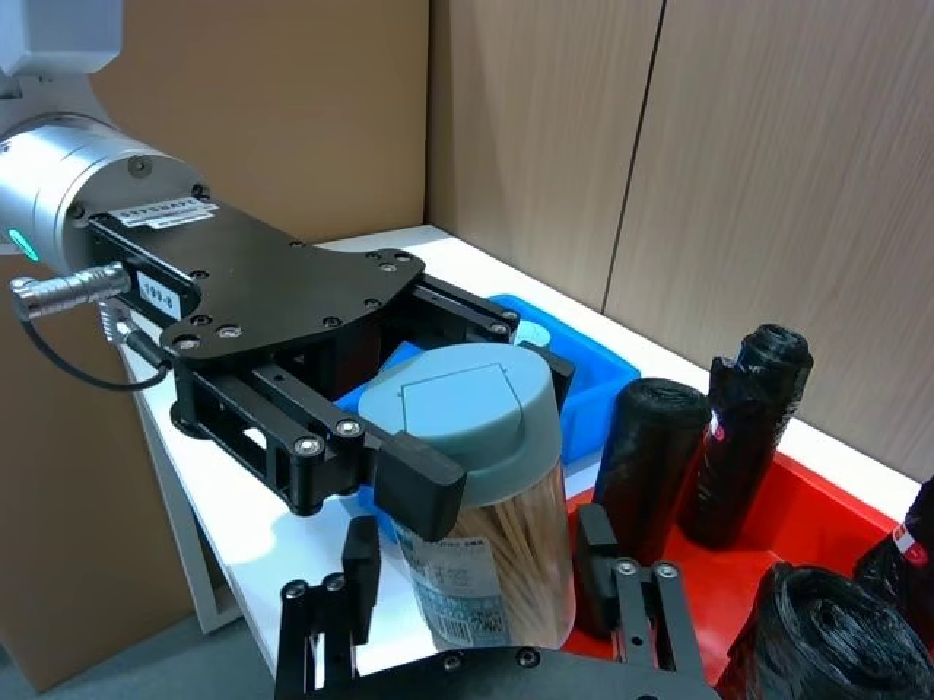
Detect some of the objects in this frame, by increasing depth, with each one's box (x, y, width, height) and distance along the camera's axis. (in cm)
black plastic bag roll: [717, 563, 217, 137], 17.3 cm
black plastic bag roll: [593, 378, 118, 188], 26.3 cm
black plastic bag roll: [854, 478, 80, 171], 29.6 cm
black plastic bag roll: [679, 325, 134, 223], 34.0 cm
red plastic tray: [563, 455, 333, 227], 37.9 cm
blue plastic tray: [490, 295, 151, 169], 49.5 cm

